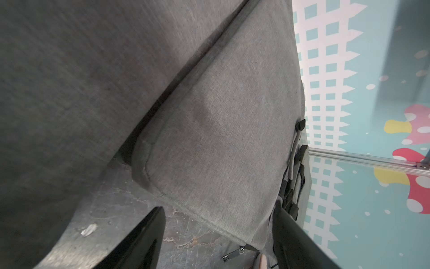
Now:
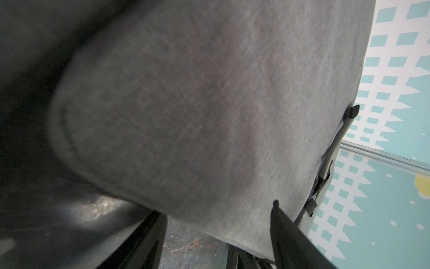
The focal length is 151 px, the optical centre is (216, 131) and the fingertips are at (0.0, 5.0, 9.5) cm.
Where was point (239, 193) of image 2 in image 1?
[219, 193]
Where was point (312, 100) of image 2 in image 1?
[261, 127]
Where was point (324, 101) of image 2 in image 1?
[273, 124]
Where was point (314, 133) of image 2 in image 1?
[272, 147]
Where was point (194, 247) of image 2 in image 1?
[194, 245]
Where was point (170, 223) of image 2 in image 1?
[174, 222]
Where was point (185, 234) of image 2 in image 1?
[186, 232]
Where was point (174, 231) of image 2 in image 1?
[178, 228]
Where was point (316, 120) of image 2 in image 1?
[270, 138]
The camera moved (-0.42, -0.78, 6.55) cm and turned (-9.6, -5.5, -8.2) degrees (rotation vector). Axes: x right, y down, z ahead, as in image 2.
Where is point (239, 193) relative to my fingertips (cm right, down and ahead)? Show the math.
Match in image 1: (219, 193)
Lens distortion: small
Corrected for the turn = (219, 193) rotated by (9.6, 5.5, 8.2) degrees = (226, 166)
Disparity in y = 166 − 193 = -27 px
Pixels from centre = 166 − 131 = 35 px
Depth = (focal length × move down − pixels from centre × move ahead) / disparity = (151 × (-0.78) − 35 × 6.55) / (-27) = (-117.78 − 229.25) / (-27) = -347.03 / (-27) = 12.9 cm
Right of the camera ≈ 2.0 cm
Down from the camera ≈ 5.0 cm
Offset = (right, down, depth) − fingertips = (2.0, 5.0, 12.9) − (0.0, 5.0, 9.5) = (2.0, 0.0, 3.4) cm
Would closing now pinch that exact spot? no
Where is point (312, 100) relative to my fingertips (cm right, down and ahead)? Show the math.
Match in image 1: (261, 127)
Lens distortion: small
Corrected for the turn = (261, 127) rotated by (9.6, 5.5, 8.2) degrees = (280, 109)
Disparity in x = 280 − 312 = -32 px
Pixels from centre = 280 − 216 = 64 px
Depth = (focal length × move right − pixels from centre × move ahead) / disparity = (151 × (-0.42) − 64 × 6.55) / (-32) = (-63.42 − 419.2) / (-32) = -482.62 / (-32) = 15.1 cm
Right of the camera ≈ 9.7 cm
Down from the camera ≈ -2.9 cm
Offset = (right, down, depth) − fingertips = (9.7, -2.9, 15.1) − (0.0, 5.0, 9.5) = (9.7, -7.9, 5.6) cm
Would closing now pinch that exact spot? no
